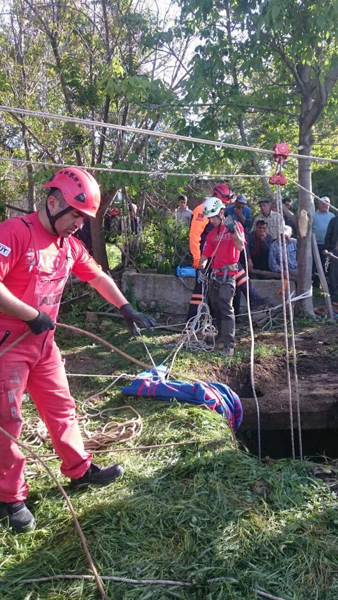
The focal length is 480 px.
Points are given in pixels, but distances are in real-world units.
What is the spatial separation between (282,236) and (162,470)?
3129 millimetres

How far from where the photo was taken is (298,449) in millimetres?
5438

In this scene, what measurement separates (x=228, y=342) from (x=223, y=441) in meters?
2.60

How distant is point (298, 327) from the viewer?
7.26 m

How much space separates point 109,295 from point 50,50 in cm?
615

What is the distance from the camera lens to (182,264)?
856 centimetres

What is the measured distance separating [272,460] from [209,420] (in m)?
0.71

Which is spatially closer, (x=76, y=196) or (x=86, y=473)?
(x=76, y=196)

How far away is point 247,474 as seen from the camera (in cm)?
331

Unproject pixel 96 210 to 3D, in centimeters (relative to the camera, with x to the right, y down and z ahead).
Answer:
(-43, -53, 282)

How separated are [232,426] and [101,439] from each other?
1.37 metres

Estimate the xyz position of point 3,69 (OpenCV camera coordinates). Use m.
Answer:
(-2.65, -3.70, 7.66)

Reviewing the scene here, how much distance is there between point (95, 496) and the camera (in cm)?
310

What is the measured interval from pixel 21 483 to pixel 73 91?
6802mm

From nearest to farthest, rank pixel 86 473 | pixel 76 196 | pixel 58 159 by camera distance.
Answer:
pixel 76 196
pixel 86 473
pixel 58 159

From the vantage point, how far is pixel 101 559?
2549 mm

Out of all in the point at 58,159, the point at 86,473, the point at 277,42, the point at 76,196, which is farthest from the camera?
the point at 58,159

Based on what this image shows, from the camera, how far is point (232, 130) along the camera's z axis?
22.7 ft

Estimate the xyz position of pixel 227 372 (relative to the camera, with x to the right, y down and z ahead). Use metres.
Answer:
(0.71, 0.87, 5.75)

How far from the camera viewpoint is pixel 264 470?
3361mm

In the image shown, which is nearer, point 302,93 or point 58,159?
point 302,93

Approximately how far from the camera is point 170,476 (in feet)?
11.0

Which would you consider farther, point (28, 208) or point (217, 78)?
point (28, 208)
